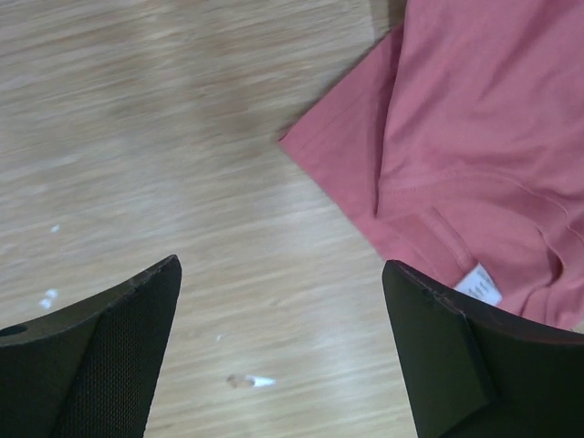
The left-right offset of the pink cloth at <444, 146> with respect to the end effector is 4 in right.
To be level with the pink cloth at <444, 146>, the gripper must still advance 4 in.
